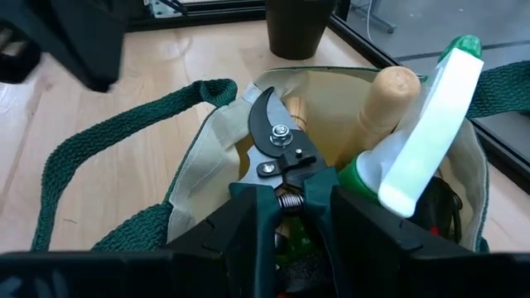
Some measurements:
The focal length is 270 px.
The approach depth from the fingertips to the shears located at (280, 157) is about 1.3 cm.
